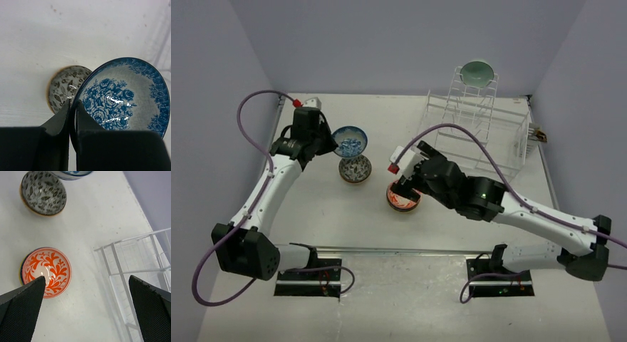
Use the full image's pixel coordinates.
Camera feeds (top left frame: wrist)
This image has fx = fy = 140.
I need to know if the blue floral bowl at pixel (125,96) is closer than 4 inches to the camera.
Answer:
Nope
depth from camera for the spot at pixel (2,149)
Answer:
About 1.4 inches
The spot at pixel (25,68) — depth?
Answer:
About 12.3 inches
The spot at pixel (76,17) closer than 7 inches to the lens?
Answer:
Nope
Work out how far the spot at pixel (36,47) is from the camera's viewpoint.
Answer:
About 12.5 inches
